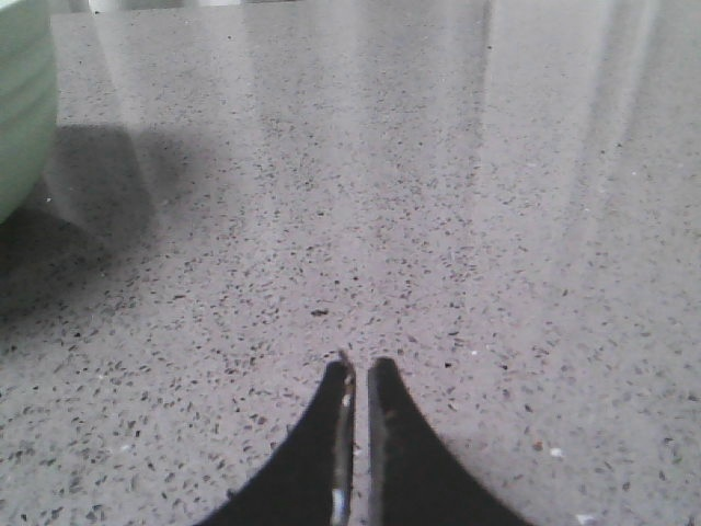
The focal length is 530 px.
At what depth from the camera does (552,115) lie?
319 millimetres

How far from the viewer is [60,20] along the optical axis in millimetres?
562

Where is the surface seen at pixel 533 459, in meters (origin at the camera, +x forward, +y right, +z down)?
(0.142, 0.047, 0.055)

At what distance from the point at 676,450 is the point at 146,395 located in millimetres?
150

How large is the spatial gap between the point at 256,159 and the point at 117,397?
0.159 metres

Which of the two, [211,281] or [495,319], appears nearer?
[495,319]

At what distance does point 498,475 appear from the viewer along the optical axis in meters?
0.139

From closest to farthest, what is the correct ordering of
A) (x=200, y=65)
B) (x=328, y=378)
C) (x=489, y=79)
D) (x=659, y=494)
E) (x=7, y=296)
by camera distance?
(x=328, y=378) < (x=659, y=494) < (x=7, y=296) < (x=489, y=79) < (x=200, y=65)

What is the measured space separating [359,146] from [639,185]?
14.0cm

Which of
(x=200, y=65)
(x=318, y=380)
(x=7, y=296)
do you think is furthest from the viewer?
(x=200, y=65)

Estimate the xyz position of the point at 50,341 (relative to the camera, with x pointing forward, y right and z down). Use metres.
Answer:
(0.186, -0.104, 0.031)

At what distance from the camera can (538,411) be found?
0.154 m

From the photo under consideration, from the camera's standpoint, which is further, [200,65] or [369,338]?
[200,65]

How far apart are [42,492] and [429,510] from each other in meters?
0.122

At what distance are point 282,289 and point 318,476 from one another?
13.2 centimetres

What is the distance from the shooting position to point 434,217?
9.36 inches

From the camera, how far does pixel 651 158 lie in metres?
0.272

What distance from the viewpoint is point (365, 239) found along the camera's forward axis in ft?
0.742

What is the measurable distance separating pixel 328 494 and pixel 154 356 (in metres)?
0.126

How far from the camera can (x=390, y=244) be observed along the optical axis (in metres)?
0.222

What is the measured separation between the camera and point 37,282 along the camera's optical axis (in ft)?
0.695

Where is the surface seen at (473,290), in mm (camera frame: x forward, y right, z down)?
(197, 44, 14)

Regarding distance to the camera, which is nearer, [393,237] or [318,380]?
[318,380]
